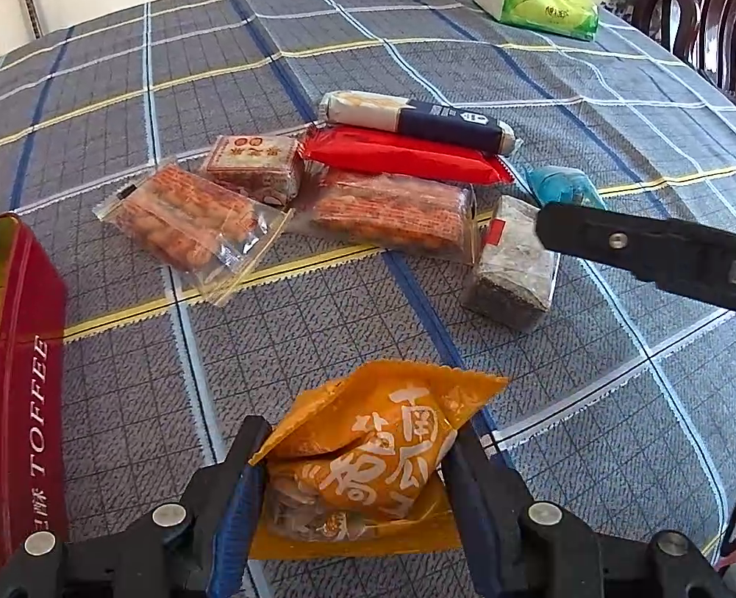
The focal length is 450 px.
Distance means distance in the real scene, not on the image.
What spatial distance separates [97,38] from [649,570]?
1.933ft

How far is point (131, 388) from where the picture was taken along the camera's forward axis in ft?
0.559

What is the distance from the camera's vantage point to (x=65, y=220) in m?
0.220

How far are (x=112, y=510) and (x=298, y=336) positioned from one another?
4.23 inches

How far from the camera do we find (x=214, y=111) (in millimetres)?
287

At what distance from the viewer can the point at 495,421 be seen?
174mm

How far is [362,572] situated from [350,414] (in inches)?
3.21

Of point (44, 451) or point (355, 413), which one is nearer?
point (355, 413)

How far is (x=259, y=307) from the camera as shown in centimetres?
19.9

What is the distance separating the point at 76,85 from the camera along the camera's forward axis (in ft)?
1.034

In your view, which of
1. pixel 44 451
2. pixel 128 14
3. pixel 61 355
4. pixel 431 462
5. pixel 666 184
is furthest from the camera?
pixel 128 14

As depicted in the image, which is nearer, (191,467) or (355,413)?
(355,413)

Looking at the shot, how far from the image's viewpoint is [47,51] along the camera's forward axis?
37.4 centimetres

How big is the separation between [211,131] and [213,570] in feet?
0.893

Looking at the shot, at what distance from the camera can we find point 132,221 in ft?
0.664

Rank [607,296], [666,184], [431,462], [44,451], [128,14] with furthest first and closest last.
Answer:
1. [128,14]
2. [666,184]
3. [607,296]
4. [44,451]
5. [431,462]

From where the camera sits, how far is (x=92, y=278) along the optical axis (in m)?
0.199

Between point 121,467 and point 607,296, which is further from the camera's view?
point 607,296

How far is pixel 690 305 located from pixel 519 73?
0.834ft

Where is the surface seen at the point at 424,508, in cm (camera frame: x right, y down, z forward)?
(1.4, 4.9, 9.9)

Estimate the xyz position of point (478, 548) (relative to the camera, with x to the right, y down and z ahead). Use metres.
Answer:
(0.021, 0.047, 0.074)

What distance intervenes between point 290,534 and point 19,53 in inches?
24.55

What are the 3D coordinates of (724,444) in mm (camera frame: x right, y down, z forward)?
(187, 74, 173)
